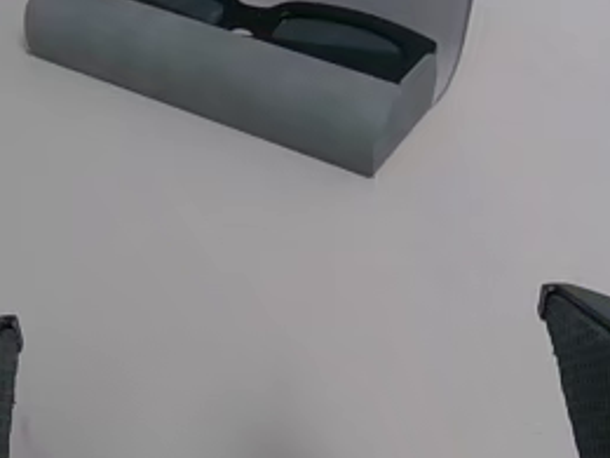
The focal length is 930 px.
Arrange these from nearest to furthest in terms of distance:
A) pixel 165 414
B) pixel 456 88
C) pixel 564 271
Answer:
pixel 165 414
pixel 564 271
pixel 456 88

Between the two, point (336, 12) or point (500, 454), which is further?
point (336, 12)

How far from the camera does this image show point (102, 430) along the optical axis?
0.23 metres

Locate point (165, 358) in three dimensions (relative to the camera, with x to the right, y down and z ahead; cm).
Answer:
(-3.8, 3.6, 25.0)

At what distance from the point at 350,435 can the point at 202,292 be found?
6.4 cm

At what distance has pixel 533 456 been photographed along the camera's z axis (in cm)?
24.1

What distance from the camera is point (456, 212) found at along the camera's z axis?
317 mm

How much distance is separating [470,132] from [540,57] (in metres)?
0.07

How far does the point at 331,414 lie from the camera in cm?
24.2

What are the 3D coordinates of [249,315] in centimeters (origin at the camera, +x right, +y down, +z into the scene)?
(-1.6, 2.5, 26.7)

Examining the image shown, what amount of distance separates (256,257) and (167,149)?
64 mm

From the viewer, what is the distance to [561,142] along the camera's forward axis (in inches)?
14.04

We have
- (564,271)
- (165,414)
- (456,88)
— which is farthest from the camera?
(456,88)

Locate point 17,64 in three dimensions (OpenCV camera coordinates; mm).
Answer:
(-114, -65, 360)

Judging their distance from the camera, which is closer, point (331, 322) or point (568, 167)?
point (331, 322)

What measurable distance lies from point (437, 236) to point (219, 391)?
99 millimetres

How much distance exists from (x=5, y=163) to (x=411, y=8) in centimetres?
17.7

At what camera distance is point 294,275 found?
0.28 meters

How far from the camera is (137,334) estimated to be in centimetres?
25.5

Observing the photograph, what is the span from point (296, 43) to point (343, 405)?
15.0 centimetres

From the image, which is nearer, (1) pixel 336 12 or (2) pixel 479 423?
(2) pixel 479 423

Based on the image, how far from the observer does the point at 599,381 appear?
113 mm

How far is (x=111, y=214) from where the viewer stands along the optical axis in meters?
0.29
